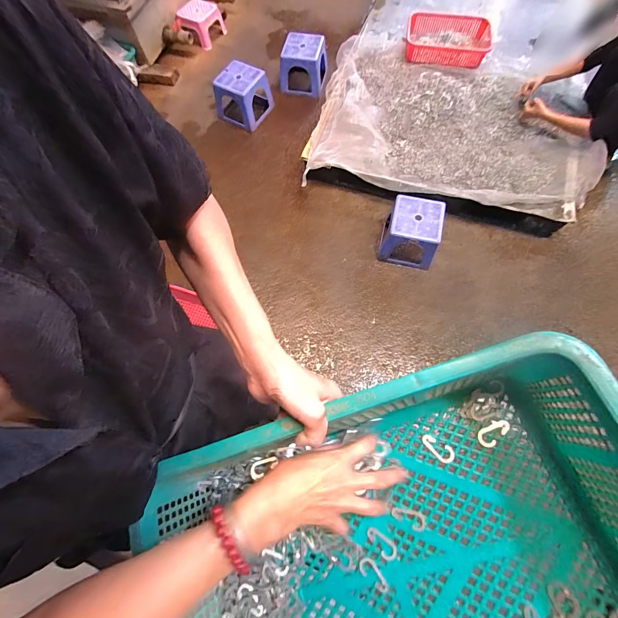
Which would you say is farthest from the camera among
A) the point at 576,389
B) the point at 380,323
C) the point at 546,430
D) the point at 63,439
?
the point at 380,323

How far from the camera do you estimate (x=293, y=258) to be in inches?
59.97

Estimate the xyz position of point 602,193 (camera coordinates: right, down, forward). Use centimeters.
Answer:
(159.6, -63.0, 167.1)

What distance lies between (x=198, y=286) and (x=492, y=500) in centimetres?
38.8

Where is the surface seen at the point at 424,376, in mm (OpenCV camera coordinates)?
(106, 62, 283)

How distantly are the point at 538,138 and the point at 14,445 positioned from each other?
7.193ft

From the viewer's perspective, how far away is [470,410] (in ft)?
1.184

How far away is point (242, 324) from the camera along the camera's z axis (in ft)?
0.975

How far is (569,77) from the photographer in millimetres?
1660

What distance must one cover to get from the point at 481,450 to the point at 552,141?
75.06 inches

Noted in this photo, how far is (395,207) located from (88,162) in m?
1.356

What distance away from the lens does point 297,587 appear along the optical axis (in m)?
0.365

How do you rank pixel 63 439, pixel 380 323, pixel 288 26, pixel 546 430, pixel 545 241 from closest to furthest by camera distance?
pixel 63 439
pixel 546 430
pixel 380 323
pixel 545 241
pixel 288 26

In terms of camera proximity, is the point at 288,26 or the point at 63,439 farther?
the point at 288,26

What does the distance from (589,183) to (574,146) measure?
19.3 cm

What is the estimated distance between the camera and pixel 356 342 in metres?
1.351

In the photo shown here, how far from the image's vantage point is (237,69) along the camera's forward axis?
1.671 metres

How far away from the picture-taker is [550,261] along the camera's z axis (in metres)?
1.518

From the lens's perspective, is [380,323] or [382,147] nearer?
[380,323]

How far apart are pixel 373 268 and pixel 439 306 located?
35.1 cm

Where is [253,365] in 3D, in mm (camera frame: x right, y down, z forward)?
(-53, 53, 292)

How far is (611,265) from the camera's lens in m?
1.493

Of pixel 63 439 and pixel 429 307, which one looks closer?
pixel 63 439
